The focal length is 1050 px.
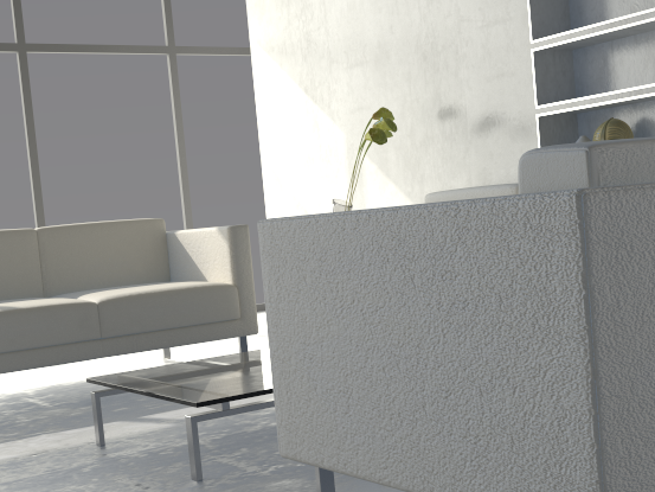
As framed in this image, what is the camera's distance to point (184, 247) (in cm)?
450

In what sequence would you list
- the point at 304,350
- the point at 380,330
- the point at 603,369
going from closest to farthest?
the point at 603,369
the point at 380,330
the point at 304,350

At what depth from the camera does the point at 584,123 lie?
4.19 metres

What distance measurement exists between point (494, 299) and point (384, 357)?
0.28 m

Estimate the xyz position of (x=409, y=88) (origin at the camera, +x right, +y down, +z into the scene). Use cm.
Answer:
(37, -71, 477)

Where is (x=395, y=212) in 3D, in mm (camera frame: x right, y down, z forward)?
(100, -49, 1555)

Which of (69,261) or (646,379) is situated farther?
(69,261)

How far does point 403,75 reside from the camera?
4.80 metres

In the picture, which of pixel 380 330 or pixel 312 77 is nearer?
pixel 380 330

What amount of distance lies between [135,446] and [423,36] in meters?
2.46

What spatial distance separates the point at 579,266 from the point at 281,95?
4.57 m

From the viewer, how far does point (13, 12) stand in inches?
247

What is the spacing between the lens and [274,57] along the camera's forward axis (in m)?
5.74

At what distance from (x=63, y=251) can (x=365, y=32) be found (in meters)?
1.76

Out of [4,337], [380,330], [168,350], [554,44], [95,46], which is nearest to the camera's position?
[380,330]

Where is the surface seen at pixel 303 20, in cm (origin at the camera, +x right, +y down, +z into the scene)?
(-12, -115, 546)

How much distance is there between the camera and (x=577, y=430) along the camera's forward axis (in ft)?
4.19

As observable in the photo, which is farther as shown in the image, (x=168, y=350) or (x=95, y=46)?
(x=95, y=46)

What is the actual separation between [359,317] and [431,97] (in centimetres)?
311

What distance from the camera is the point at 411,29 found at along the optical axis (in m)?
4.72

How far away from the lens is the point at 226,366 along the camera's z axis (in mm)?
2996

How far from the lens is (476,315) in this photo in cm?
142

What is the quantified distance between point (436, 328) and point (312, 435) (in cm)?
42
